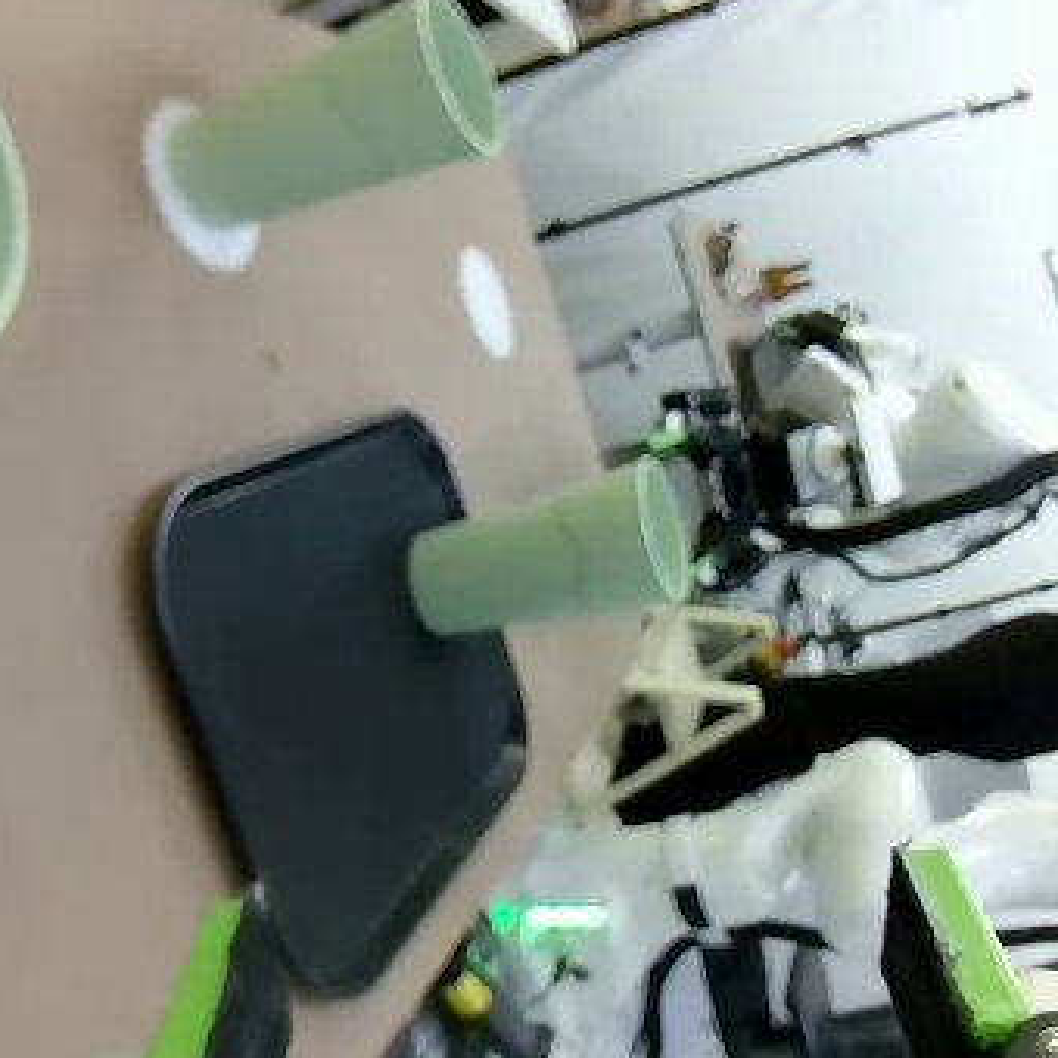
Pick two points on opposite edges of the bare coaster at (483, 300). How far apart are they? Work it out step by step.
Real size: about 10.2 cm
Edges: (464, 247), (508, 357)
Size in the image = sqrt((508 - 464)^2 + (357 - 247)^2) = 118 px
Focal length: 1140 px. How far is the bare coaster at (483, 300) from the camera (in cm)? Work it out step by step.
Depth = focal length * real size / size in the image = 1140 * 10.2 / 118 = 98.5 cm
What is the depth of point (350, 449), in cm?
67.3
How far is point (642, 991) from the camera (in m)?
1.098
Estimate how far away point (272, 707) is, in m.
0.537
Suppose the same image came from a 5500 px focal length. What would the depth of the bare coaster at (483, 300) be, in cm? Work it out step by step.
Depth = focal length * real size / size in the image = 5500 * 10.2 / 118 = 475.4 cm
